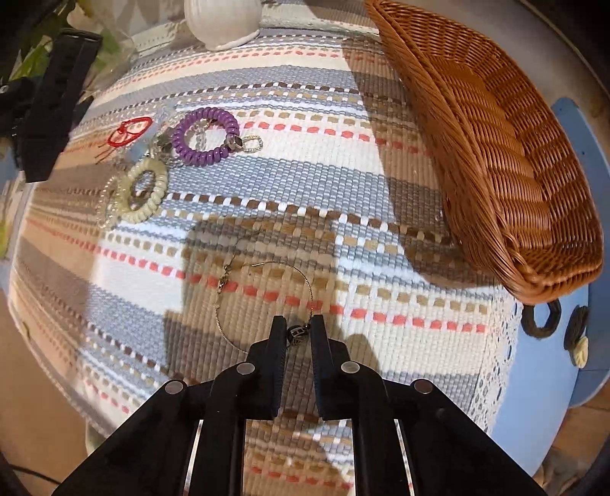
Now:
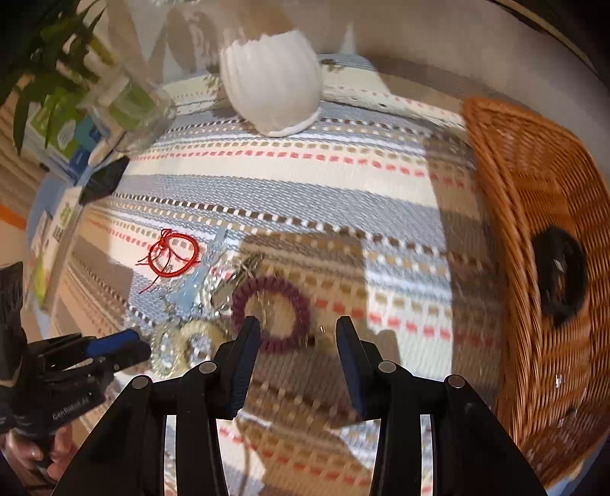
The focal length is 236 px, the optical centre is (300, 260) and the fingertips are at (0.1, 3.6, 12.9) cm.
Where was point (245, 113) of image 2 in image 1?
[198, 34]
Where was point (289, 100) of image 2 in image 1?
[232, 19]
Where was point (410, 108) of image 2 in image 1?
[332, 24]
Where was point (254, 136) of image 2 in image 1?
[204, 53]
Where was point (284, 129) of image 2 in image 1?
[228, 43]
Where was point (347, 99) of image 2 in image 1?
[281, 23]
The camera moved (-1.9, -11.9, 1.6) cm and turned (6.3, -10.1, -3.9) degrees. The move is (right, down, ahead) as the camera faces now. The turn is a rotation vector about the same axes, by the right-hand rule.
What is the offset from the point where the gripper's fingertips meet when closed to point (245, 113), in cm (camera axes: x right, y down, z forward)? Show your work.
Match in image 1: (198, 34)
Lens distortion: too large to triangulate
Depth by eye ≈ 18.8 cm
Right of the camera ≈ -5.2 cm
Down from the camera ≈ -13.9 cm
Offset = (right, down, depth) - fingertips = (-5.2, -13.9, 18.8) - (0.1, 3.6, 12.9) = (-5.3, -17.5, 5.9) cm
Would closing now pinch that exact spot? no
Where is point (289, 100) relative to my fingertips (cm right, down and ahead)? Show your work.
Match in image 1: (232, 19)
Lens distortion: too large to triangulate
Depth by eye ≈ 16.9 cm
Right of the camera ≈ -0.9 cm
Down from the camera ≈ -13.7 cm
Offset = (right, down, depth) - fingertips = (-0.9, -13.7, 16.9) - (0.1, 3.6, 12.9) = (-1.0, -17.3, 4.0) cm
Would closing now pinch that exact spot? no
